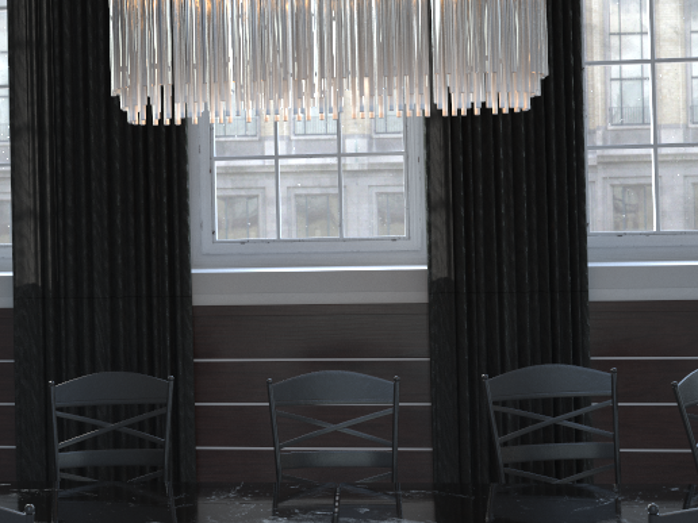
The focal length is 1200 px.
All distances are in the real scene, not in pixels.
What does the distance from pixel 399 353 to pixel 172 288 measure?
36.4 inches

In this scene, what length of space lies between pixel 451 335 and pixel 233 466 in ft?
3.29

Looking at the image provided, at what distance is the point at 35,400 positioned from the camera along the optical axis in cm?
474

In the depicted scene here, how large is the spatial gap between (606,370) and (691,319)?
37cm

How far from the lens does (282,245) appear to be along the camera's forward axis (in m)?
5.06

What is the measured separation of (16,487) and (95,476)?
1414mm

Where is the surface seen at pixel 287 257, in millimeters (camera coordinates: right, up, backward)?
(-260, 17, -5067)

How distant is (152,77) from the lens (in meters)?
2.77

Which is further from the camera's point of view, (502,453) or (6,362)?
(6,362)

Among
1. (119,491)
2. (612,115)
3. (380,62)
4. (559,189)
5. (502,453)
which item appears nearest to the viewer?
(380,62)

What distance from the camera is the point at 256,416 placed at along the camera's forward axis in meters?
4.76

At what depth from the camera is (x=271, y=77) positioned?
277 cm

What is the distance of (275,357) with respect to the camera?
15.6 feet

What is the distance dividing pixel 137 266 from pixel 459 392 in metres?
1.34

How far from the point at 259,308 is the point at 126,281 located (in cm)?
54

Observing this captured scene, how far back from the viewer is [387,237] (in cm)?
505

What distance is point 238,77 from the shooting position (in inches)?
110

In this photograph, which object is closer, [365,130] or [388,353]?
[388,353]

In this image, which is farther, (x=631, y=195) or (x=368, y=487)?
(x=631, y=195)

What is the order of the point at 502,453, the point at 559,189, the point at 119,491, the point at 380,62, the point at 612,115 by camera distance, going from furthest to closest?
1. the point at 612,115
2. the point at 559,189
3. the point at 502,453
4. the point at 119,491
5. the point at 380,62

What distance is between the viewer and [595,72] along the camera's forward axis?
5.02m

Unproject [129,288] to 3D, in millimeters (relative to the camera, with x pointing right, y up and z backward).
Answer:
(-869, -109, -4700)

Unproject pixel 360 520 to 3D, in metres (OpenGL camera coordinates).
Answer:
(0.02, -0.63, -2.99)
